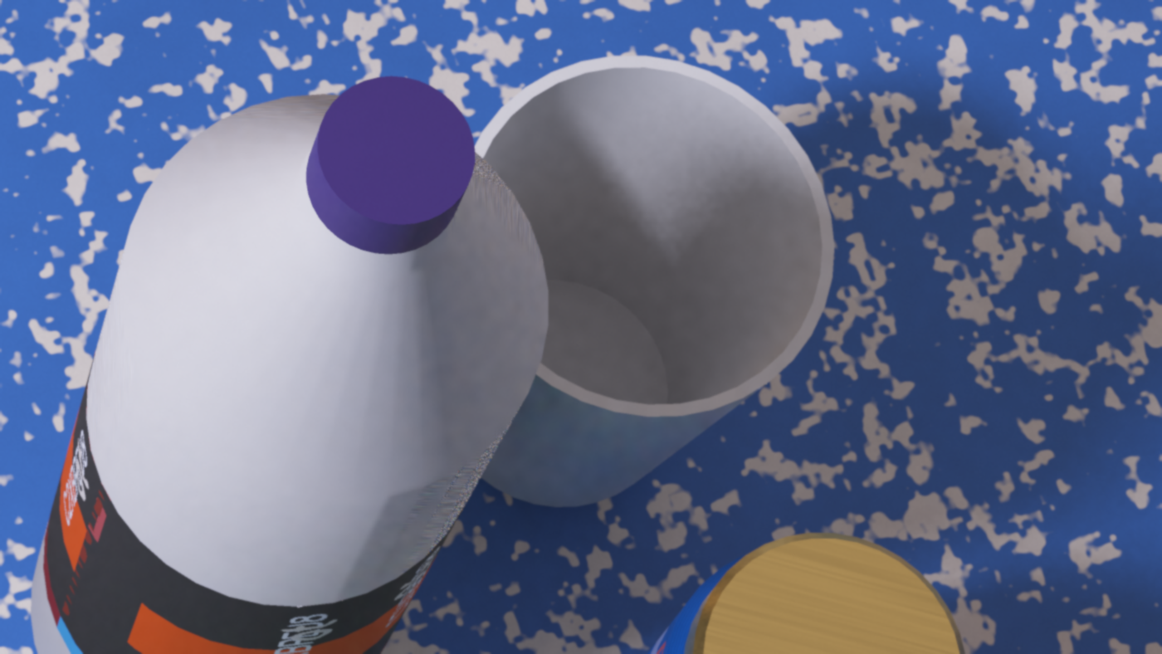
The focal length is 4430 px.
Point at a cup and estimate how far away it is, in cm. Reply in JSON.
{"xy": [651, 265], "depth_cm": 114.1}
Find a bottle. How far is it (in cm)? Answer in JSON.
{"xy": [292, 383], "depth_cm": 86.8}
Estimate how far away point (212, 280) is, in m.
0.87
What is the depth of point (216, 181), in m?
0.88
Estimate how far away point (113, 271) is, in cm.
114.2
